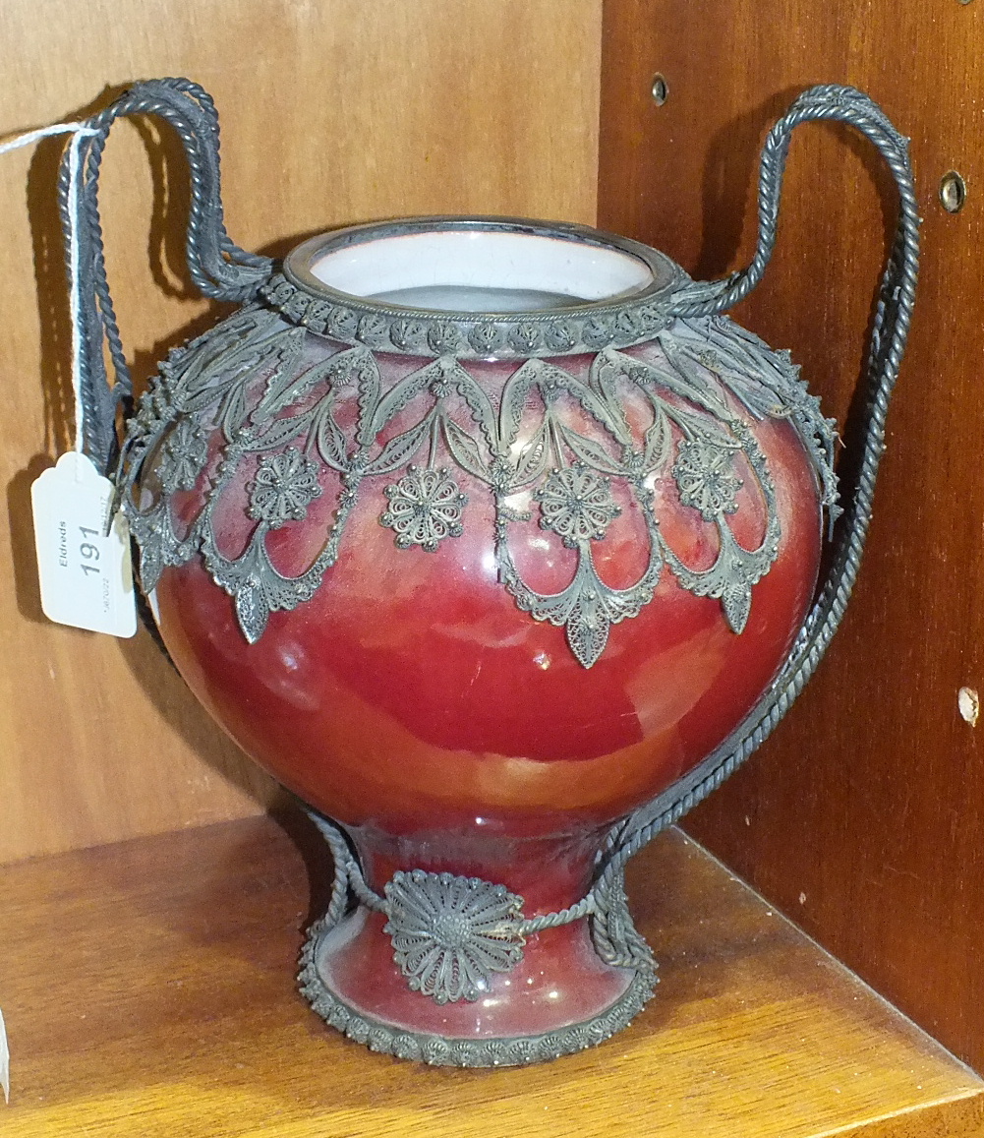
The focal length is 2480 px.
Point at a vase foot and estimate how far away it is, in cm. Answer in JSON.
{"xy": [476, 1027], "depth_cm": 65.9}
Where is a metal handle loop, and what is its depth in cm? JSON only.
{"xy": [873, 444], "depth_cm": 63.1}
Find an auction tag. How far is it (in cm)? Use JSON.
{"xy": [84, 549], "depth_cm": 65.1}
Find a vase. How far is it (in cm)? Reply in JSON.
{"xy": [492, 587], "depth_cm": 57.0}
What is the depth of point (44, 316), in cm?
70.5
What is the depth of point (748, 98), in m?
0.673
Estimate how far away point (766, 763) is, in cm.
72.3
